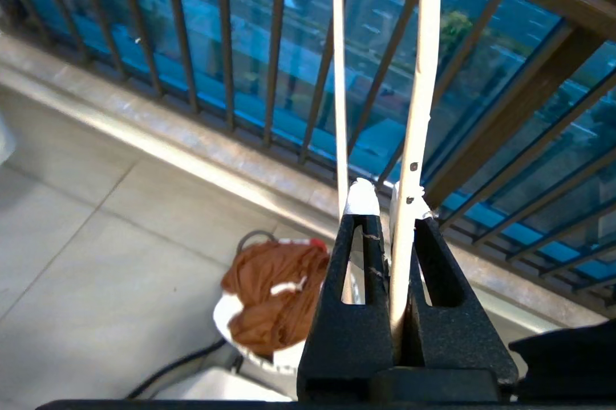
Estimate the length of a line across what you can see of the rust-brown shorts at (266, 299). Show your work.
Real size ≈ 27.9 cm
Edges: (252, 351), (283, 243)
Apparent size = √((283 - 252)² + (351 - 243)²) = 112 px
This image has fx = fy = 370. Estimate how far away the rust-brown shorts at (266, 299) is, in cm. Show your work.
Depth = focal length · real size / apparent size = 370 · 27.9 / 112 = 92.2 cm
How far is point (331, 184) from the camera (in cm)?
121.3
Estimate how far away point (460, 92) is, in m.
0.816
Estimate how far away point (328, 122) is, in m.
1.046
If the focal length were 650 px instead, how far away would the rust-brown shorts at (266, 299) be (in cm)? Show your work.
Depth = focal length · real size / apparent size = 650 · 27.9 / 112 = 161.9 cm
